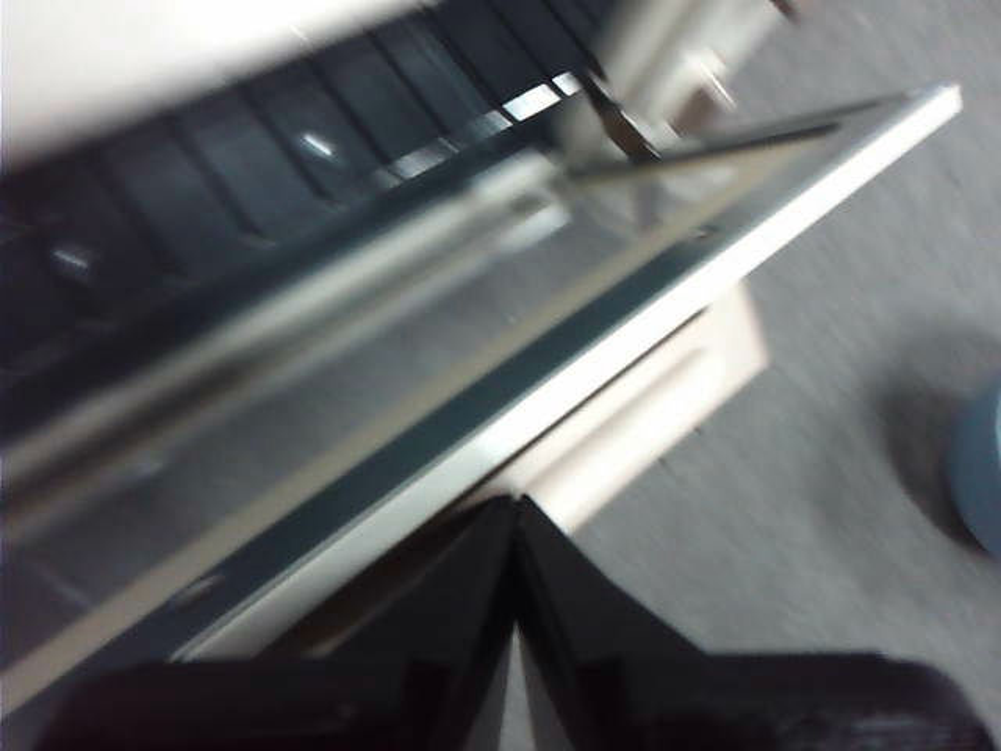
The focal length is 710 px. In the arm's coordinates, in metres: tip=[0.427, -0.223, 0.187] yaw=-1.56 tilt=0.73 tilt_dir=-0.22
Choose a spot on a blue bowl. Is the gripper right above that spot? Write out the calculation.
Blue bowl: at (975, 449)
Going straight down, the gripper lands at: (432, 597)
Gap right in the picture: about 0.264 m
Gap up in the picture: about 0.070 m
Picture right, in the arm's axes = (cos(yaw), sin(yaw)) = (cos(-1.56), sin(-1.56)) = (0.011, -1.000)
Picture up, in the arm's axes = (-sin(yaw), cos(yaw)) = (1.000, 0.011)
Move = gap right * picture right + gap up * picture up = 0.264 * (0.011, -1.000) + 0.070 * (1.000, 0.011) = (0.073, -0.263) m
New position = tip + move = (0.427, -0.223) + (0.073, -0.263) = (0.500, -0.486) m
Length of the move = sqrt(0.073^2 + (-0.263)^2) = 0.273 m
Lined up (within 0.02 m)? 0.273 >= 0.02, so no
